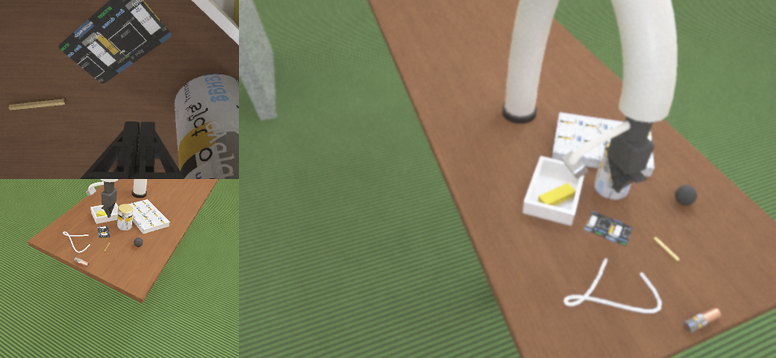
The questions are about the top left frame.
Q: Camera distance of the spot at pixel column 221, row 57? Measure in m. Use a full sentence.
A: Seen from the camera, the spot at pixel column 221, row 57 lies at a depth of 0.169 m.
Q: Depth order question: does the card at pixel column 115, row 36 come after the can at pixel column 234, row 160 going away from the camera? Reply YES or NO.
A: YES
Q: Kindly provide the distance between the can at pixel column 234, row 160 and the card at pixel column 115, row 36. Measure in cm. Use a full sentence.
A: The segment joining the can at pixel column 234, row 160 and the card at pixel column 115, row 36 has a length of 12.5 cm.
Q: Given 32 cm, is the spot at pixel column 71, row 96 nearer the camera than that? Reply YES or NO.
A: YES
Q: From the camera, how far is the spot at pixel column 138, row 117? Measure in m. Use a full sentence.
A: The spot at pixel column 138, row 117 has a depth from the camera of 0.235 m.
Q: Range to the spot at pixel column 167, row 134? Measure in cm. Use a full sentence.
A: The distance from the camera to the spot at pixel column 167, row 134 is 24.7 cm.
